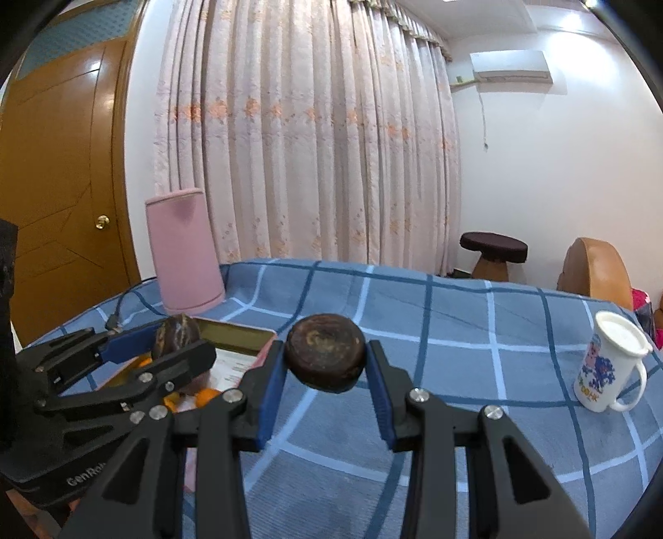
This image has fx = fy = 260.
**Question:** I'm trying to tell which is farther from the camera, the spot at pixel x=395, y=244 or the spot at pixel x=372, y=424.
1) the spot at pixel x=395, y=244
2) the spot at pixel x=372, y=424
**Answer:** 1) the spot at pixel x=395, y=244

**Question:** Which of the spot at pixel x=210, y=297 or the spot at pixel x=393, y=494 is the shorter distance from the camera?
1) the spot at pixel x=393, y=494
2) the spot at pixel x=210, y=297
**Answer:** 1) the spot at pixel x=393, y=494

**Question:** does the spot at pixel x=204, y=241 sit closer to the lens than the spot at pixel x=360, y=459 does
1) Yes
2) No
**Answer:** 2) No

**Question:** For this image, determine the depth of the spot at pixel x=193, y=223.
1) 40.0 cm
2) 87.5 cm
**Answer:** 1) 40.0 cm

